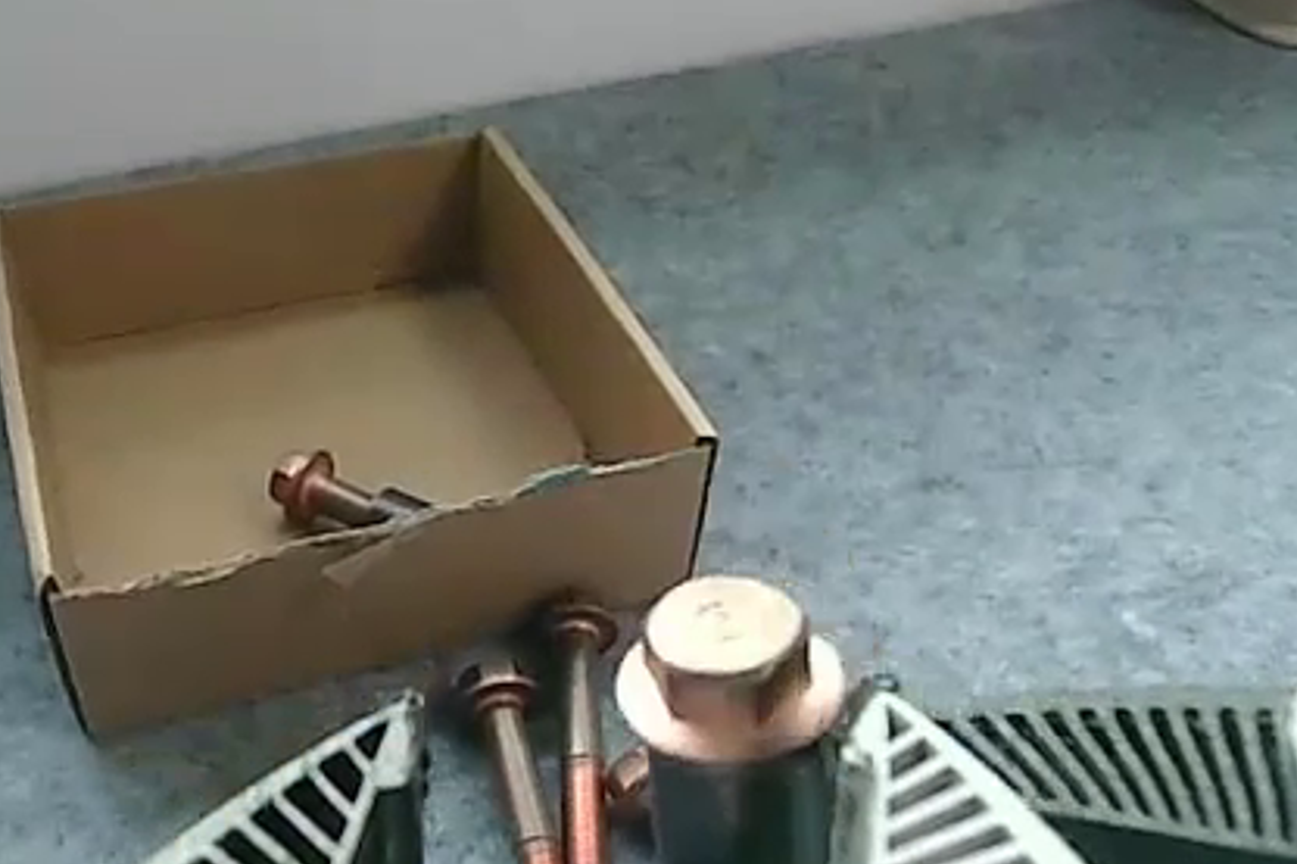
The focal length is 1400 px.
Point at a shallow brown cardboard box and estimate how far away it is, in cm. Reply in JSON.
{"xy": [381, 584], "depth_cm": 31.5}
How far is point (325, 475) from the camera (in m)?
0.361
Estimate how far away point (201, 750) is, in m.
0.320
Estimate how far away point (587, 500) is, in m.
0.319
